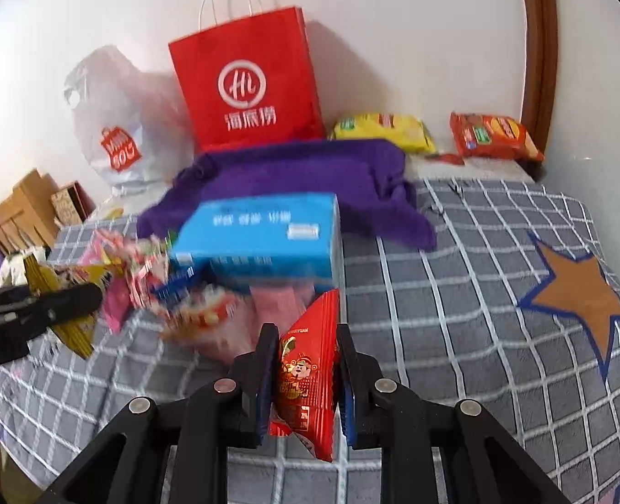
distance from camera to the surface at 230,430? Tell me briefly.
It's roughly 6.2 centimetres from the lens.
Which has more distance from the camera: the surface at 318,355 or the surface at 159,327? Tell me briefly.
the surface at 159,327
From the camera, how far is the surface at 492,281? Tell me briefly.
Close to 23.0 centimetres.
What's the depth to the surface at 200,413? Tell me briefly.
Roughly 6.2 centimetres.
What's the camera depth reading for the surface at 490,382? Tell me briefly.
It's roughly 16.0 centimetres from the lens.
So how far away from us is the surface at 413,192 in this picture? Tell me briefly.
Around 31.0 centimetres.
